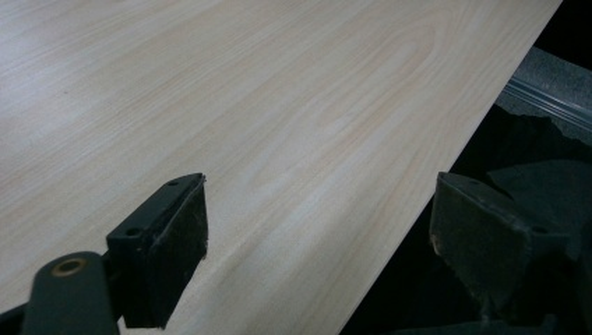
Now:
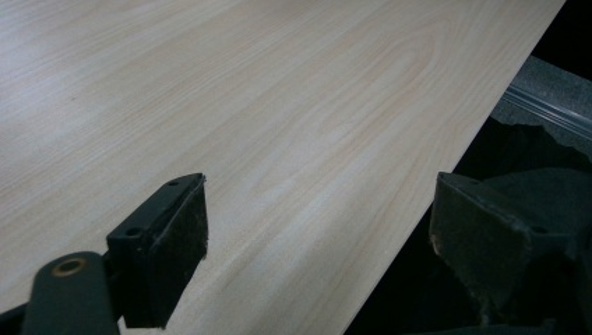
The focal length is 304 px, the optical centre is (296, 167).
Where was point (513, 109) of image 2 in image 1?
[514, 102]
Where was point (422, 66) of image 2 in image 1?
[422, 57]
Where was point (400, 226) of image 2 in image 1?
[399, 221]
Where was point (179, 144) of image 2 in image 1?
[174, 138]
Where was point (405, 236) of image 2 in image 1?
[405, 231]
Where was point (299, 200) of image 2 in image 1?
[296, 194]
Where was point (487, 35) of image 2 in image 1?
[490, 25]
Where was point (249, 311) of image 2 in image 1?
[245, 308]
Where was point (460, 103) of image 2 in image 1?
[461, 95]
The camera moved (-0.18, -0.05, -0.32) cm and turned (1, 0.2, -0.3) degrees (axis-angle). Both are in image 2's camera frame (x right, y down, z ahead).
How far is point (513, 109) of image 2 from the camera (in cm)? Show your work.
Same point in image 1: (514, 102)
Lens distortion: small
Corrected for the turn = (514, 102) rotated by (-1, -0.2, 0.3) degrees = (512, 109)
Parallax in x = 512 - 513 = -1 px, too small to triangulate
Depth by eye: about 109.3 cm
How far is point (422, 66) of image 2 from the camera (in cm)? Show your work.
Same point in image 1: (422, 57)
Lens distortion: small
Corrected for the turn = (422, 57) rotated by (-1, -0.2, 0.3) degrees = (421, 64)
Parallax in y = 64 - 66 = -2 px, too small to triangulate
Depth by eye: about 20.4 cm
